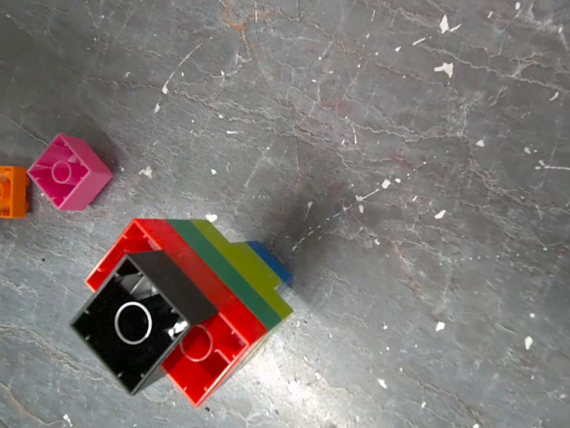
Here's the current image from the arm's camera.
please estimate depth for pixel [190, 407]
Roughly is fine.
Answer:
26cm.
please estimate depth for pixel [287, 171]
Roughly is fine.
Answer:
25cm.
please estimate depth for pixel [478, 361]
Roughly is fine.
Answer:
21cm.
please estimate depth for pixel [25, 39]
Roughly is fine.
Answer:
31cm.
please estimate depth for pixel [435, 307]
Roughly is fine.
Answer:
22cm.
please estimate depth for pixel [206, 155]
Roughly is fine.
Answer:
26cm.
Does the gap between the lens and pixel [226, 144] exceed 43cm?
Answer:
No.
